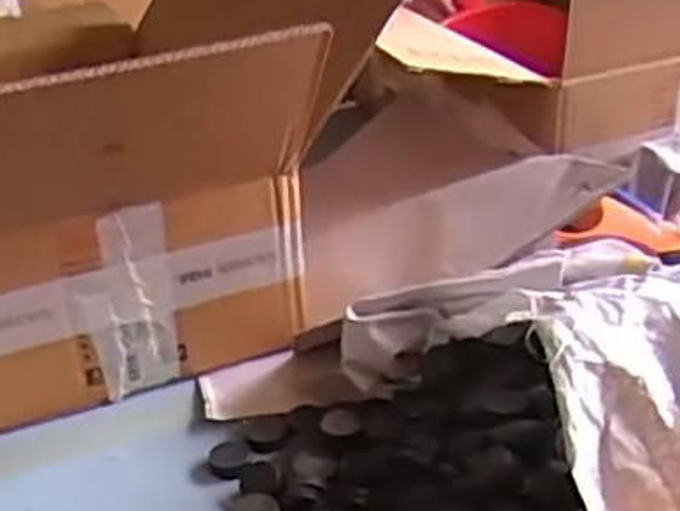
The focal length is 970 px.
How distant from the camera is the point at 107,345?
81.0 centimetres

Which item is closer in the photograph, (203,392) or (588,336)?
(588,336)

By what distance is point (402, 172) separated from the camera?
3.931 feet

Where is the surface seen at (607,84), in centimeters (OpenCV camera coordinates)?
(25.9, -16.5, 99.1)

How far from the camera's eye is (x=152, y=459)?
2.499 ft

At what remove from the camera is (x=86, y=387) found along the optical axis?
81.5cm

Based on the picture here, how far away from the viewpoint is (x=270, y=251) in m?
0.836

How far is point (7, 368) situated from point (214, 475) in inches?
7.70

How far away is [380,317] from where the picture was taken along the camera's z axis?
772 millimetres

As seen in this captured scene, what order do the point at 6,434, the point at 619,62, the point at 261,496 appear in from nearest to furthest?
the point at 261,496 < the point at 6,434 < the point at 619,62

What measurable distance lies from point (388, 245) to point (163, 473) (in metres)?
0.344

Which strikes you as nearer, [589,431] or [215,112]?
[589,431]

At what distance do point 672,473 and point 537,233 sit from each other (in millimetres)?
323

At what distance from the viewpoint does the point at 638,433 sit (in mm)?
556

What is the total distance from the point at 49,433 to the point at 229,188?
0.828 feet

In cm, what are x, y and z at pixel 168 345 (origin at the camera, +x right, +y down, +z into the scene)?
(-14.9, 7.8, 83.6)

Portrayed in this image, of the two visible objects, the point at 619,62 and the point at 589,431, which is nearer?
the point at 589,431

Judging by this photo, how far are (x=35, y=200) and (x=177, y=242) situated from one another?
0.142m

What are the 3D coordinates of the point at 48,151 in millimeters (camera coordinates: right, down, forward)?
(-202, -72, 665)

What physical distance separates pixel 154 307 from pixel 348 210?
1.646ft

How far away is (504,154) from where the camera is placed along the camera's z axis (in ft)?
3.600

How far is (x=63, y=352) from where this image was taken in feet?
2.601

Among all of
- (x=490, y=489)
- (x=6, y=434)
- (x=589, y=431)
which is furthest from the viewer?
(x=6, y=434)
